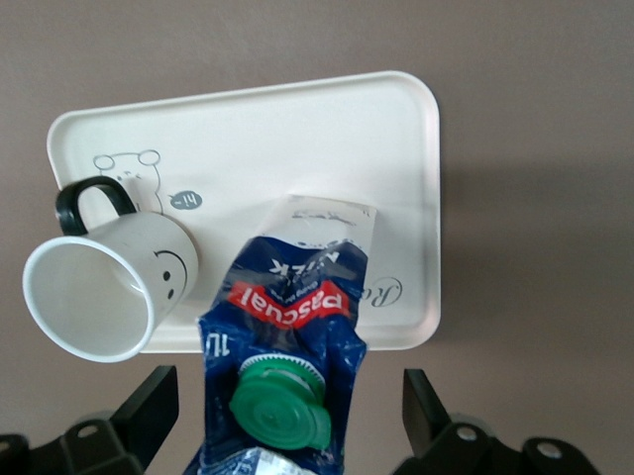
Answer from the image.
greater camera distance (the carton @ (287, 317), the surface at (57, 260)) ... the surface at (57, 260)
range to the smiley cup @ (109, 287) ... 33 cm
the surface at (583, 193) observed depth ... 28 cm
viewer distance to the tray @ (297, 129) ... 29 cm
3D dist the surface at (482, 139) to the smiley cup @ (109, 287) ... 32 cm
